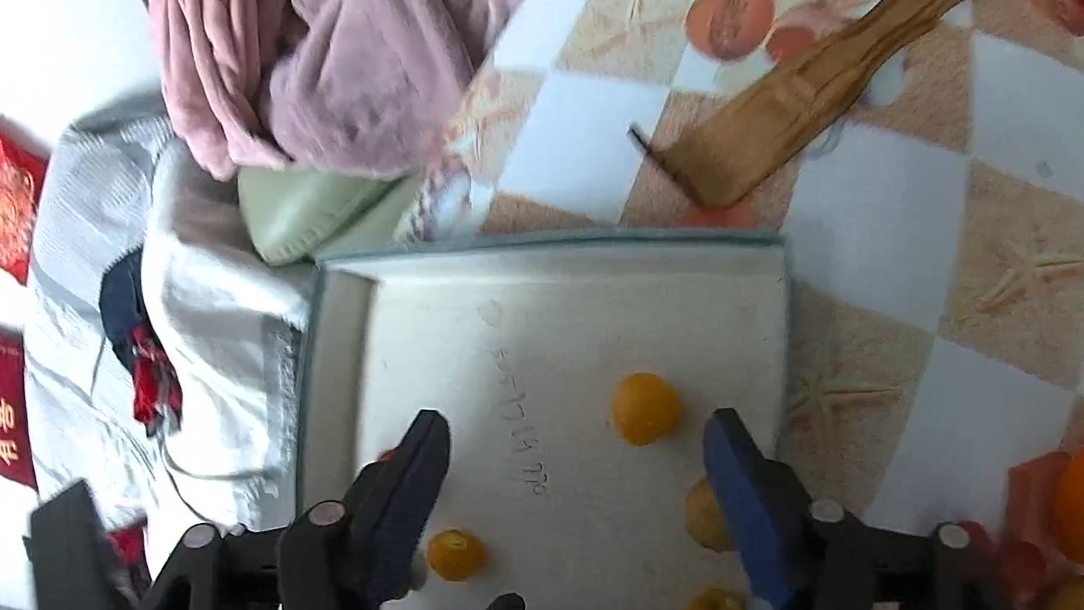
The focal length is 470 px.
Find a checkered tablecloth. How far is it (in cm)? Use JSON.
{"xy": [855, 250], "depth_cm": 13.7}
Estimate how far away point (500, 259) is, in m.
0.171
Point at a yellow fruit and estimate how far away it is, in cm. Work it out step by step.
Position in the image: (647, 407)
Edge pixels: (611, 425), (678, 391)
Size in the image = sqrt((678 - 611)^2 + (425 - 391)^2) = 75 px
Physical size: about 2.3 cm
Depth = focal length * physical size / size in the image = 470 * 2.3 / 75 = 14.4 cm
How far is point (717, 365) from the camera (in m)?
0.147
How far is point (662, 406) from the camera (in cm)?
13.7
